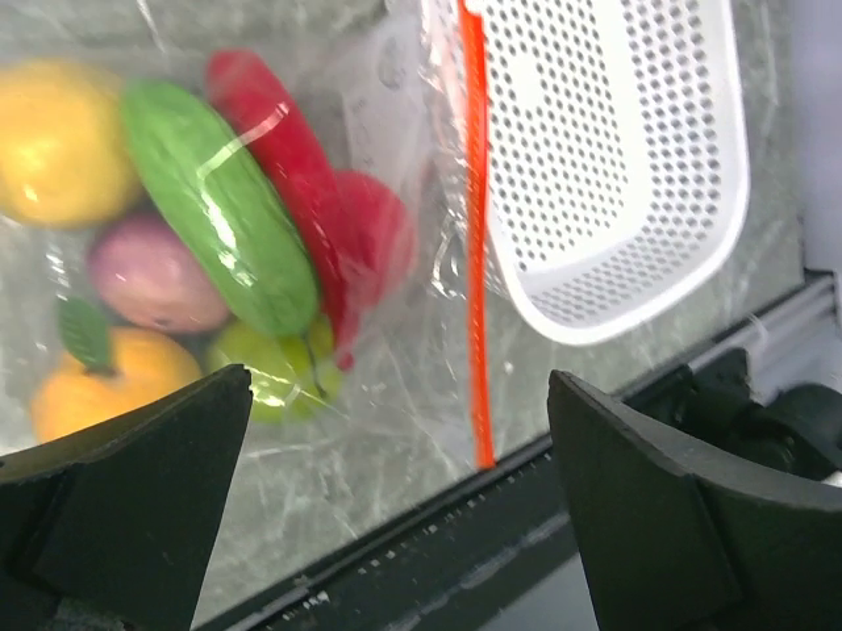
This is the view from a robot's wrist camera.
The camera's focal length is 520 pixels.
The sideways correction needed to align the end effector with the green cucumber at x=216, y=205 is 7.9cm to the left.
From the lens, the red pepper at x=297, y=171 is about 23.0cm away.
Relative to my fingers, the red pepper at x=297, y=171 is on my left.
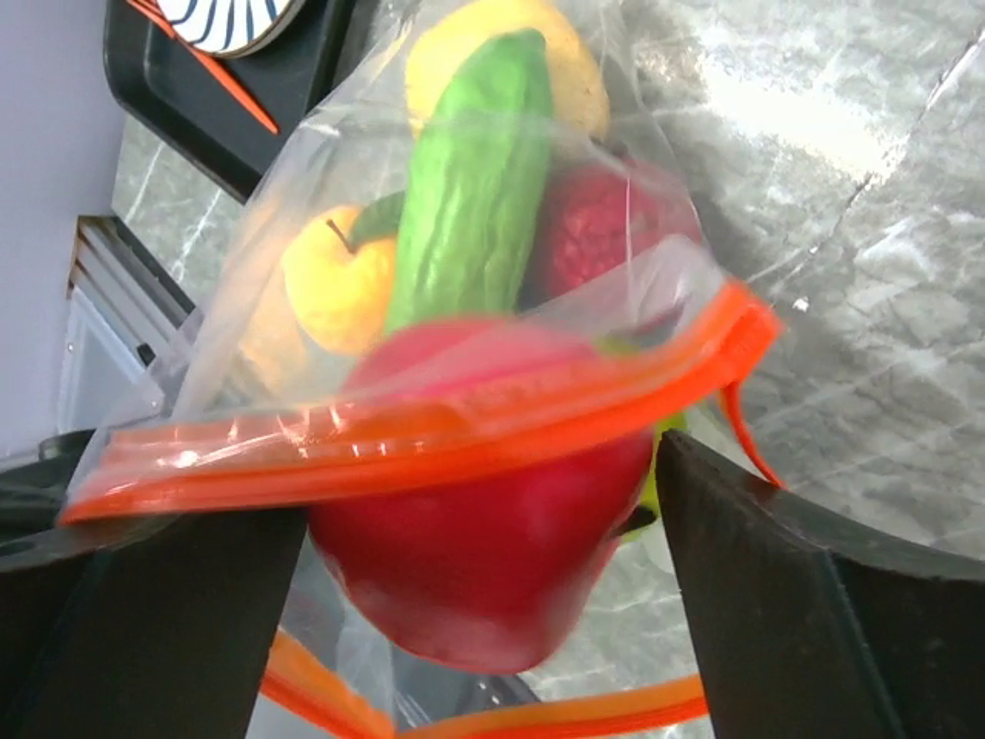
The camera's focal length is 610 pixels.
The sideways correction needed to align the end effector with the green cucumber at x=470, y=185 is 0.6cm to the left.
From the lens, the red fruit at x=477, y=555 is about 11.6cm away.
